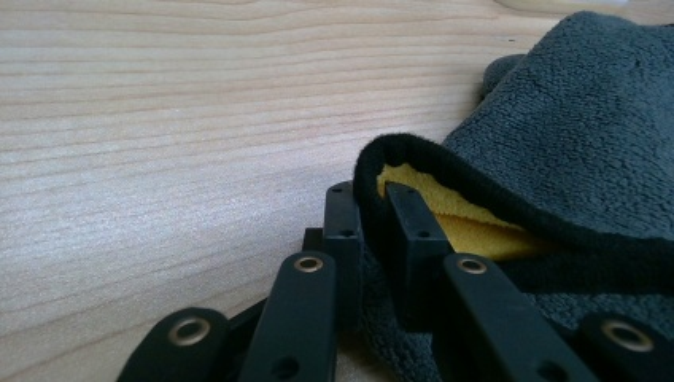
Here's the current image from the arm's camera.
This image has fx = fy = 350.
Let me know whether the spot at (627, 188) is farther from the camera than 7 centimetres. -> Yes.
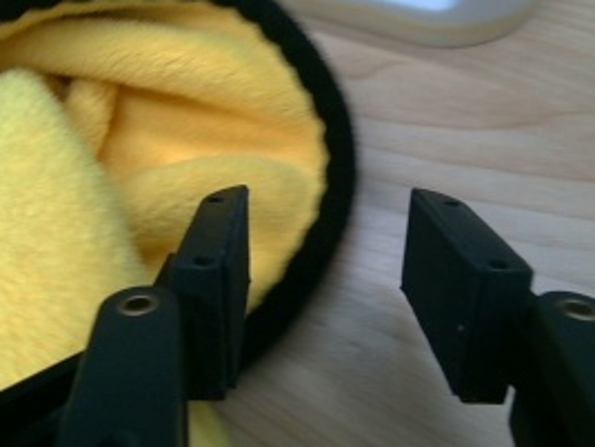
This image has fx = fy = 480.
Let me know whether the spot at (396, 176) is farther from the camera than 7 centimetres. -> Yes.
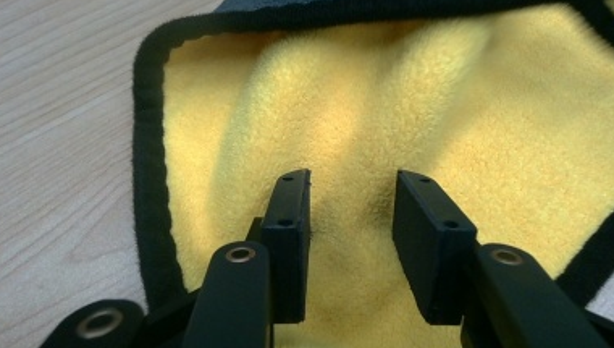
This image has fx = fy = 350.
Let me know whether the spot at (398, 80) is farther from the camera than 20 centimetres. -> No.
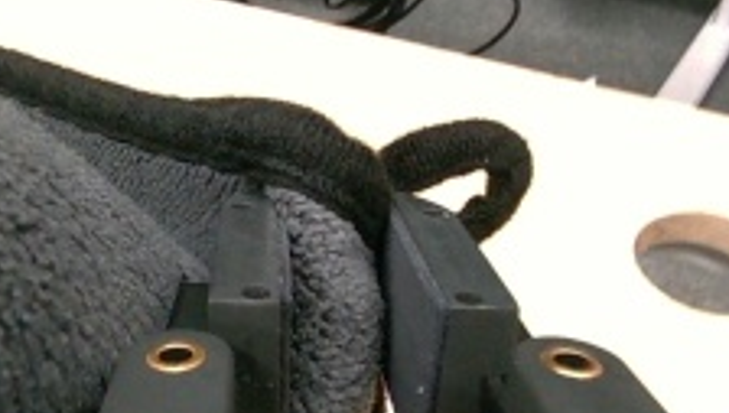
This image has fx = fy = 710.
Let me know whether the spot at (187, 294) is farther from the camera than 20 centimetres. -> No.
